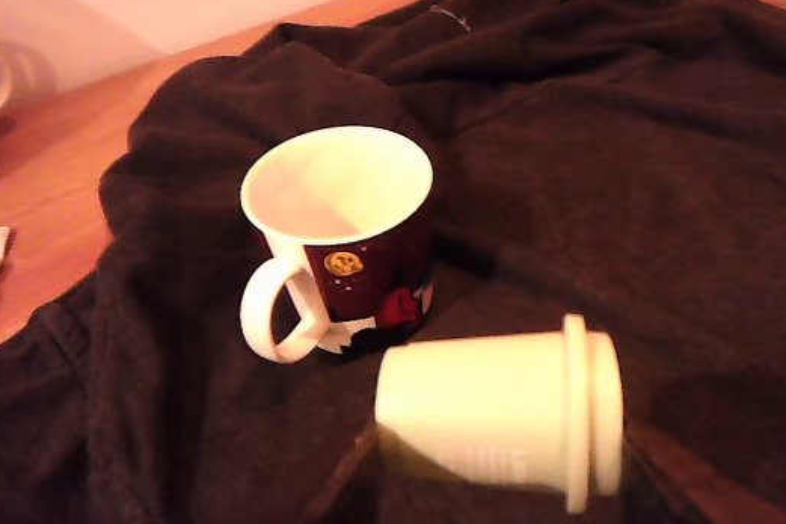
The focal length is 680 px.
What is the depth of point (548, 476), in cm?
11.8
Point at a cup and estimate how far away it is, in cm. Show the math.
Pixel: (334, 198)
Edges: (336, 127), (336, 352)
Size in pixels = 352 - 127 = 225 px
Actual size ≈ 10.3 cm
Distance from the camera = focal length * actual size / size in pixels = 680 * 10.3 / 225 = 31.1 cm
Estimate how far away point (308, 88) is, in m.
0.43
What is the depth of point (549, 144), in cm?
43.6
